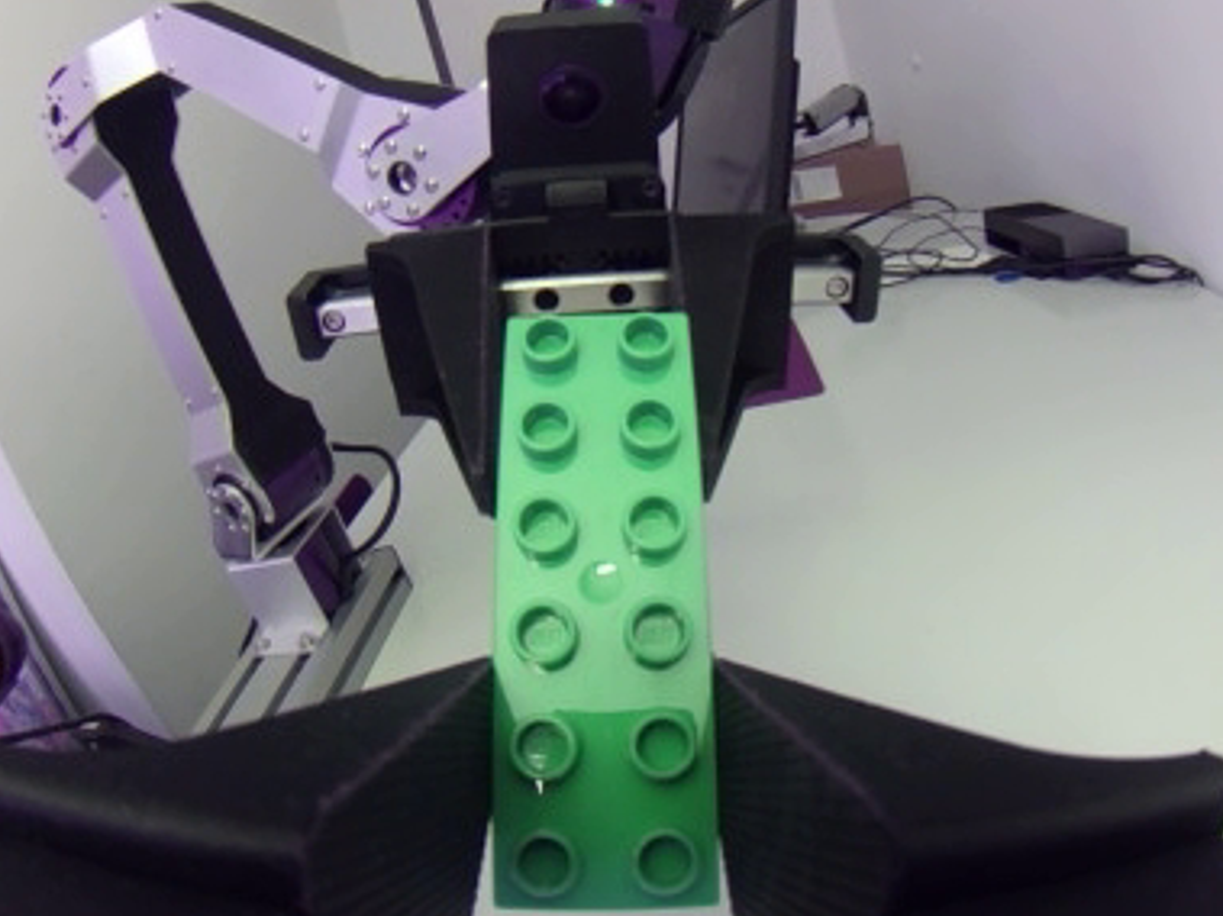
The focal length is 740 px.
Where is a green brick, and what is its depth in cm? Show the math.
Pixel: (601, 643)
Endpoints: (495, 611), (705, 611)
Span in pixels = 705 − 495 = 210 px
Physical span ≈ 3.2 cm
Depth = focal length × physical span ÷ span in pixels = 740 × 3.2 ÷ 210 = 11.3 cm
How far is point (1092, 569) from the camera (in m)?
0.357
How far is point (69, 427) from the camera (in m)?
1.107
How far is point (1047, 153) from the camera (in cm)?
102.4
